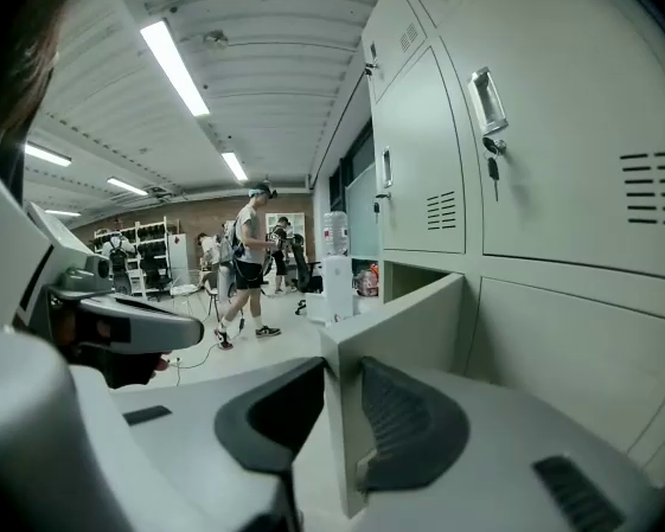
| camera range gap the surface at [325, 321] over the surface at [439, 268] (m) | 1.74 |
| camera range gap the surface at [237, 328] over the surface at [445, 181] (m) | 1.88 |
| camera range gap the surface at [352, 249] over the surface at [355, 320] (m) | 2.91 |
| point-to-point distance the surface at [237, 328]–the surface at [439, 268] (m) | 2.49 |
